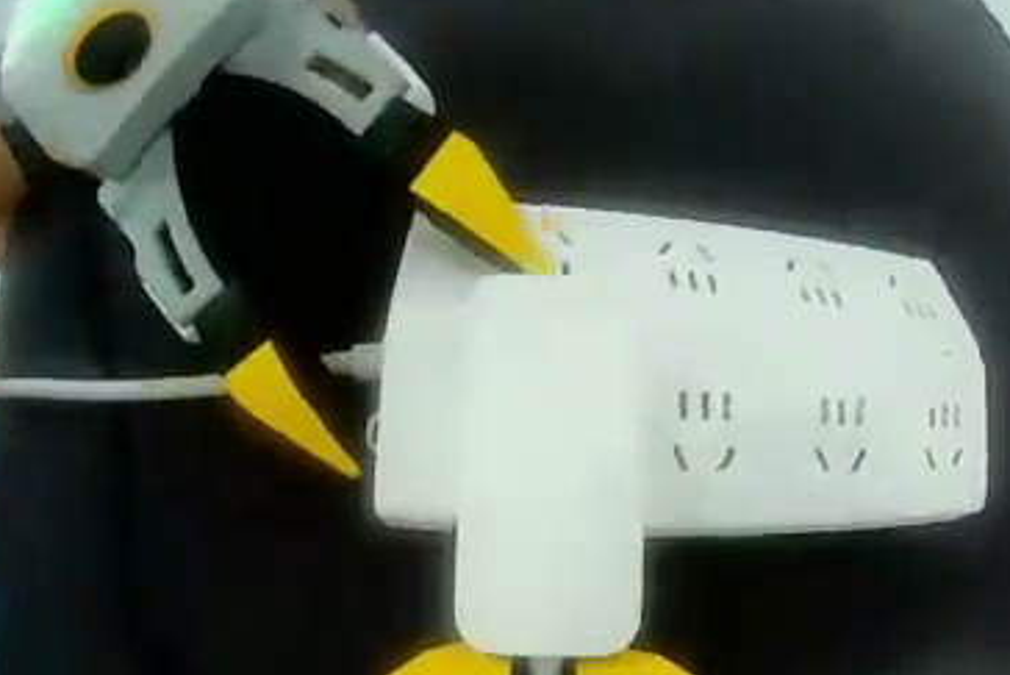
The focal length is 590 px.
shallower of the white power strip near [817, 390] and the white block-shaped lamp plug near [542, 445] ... white block-shaped lamp plug
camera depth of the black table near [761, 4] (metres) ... 0.26
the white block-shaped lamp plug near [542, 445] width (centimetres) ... 3
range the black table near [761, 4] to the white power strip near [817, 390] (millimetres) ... 233
